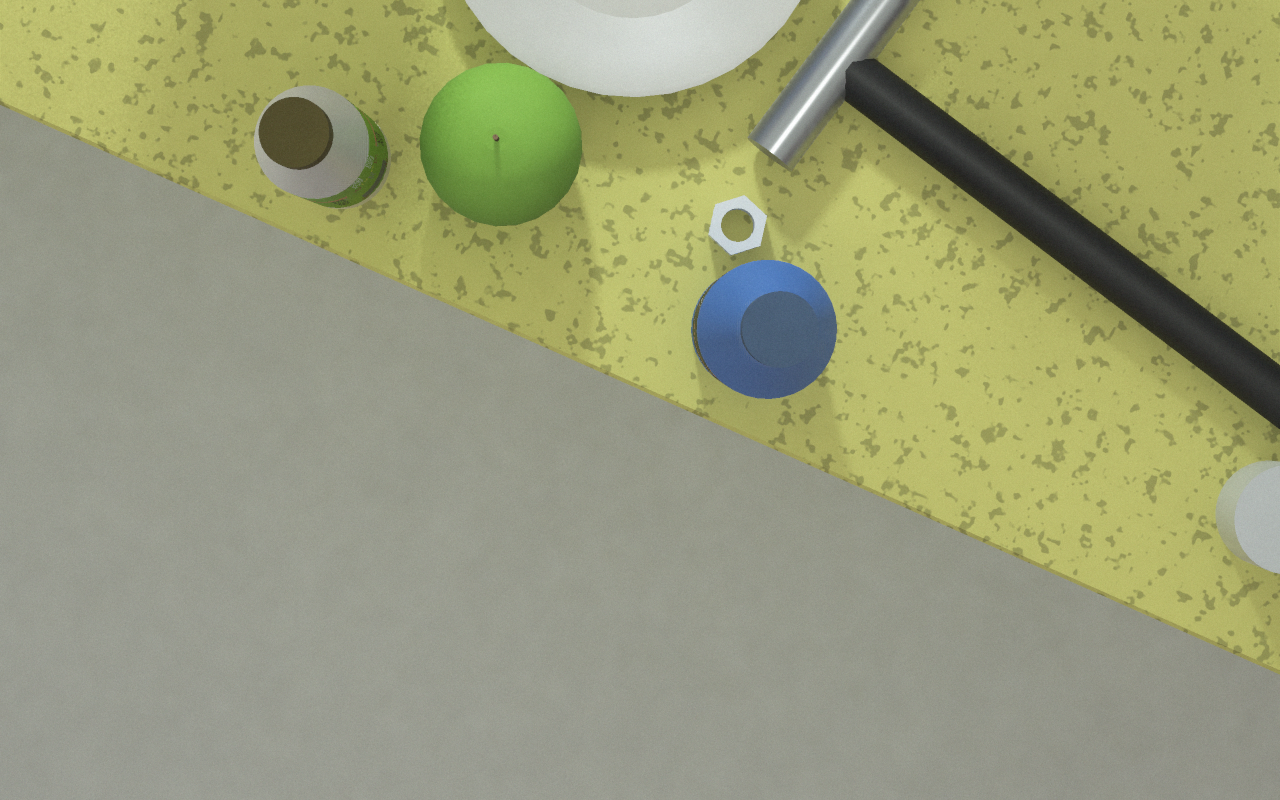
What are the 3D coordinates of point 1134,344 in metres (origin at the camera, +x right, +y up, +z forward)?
(0.243, 0.027, 1.131)

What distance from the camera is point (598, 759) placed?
69.91 inches

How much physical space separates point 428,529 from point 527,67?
739mm

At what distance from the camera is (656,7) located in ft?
3.68

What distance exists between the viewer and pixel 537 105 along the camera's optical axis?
1.06 metres

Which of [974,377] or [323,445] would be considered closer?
[974,377]

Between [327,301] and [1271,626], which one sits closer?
[1271,626]

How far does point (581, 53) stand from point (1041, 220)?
23.5 centimetres

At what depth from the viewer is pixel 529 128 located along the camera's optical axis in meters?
1.06

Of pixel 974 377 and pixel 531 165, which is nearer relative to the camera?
pixel 531 165

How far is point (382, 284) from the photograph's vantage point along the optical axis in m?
1.76

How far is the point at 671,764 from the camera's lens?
177.6 cm

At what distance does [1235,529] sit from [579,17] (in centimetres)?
40.0

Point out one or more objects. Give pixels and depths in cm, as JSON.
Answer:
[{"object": "bottle", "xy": [765, 329], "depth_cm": 90.0}]

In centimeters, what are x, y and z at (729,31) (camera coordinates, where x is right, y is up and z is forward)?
(4.3, 17.8, 111.1)

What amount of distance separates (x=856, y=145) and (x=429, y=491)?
721 millimetres

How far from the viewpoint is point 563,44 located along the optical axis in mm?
1113

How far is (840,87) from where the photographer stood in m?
1.10
